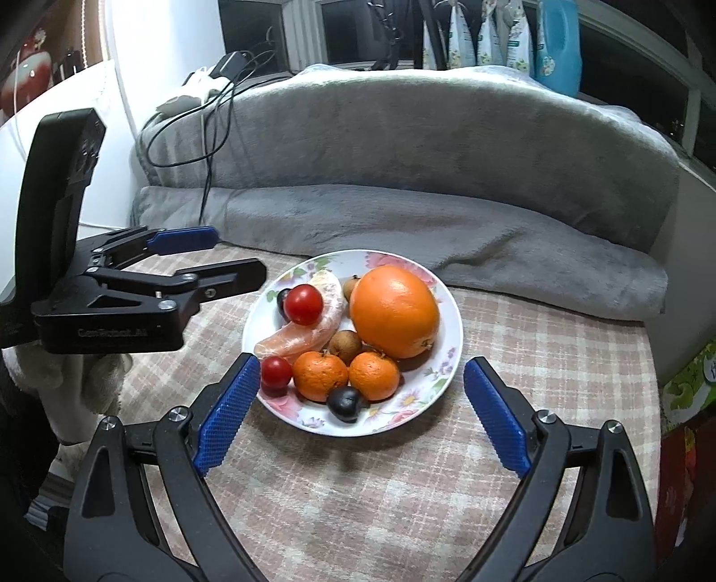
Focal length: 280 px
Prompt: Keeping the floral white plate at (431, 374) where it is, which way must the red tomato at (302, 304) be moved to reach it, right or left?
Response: right

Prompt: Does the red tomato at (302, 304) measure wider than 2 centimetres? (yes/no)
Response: yes

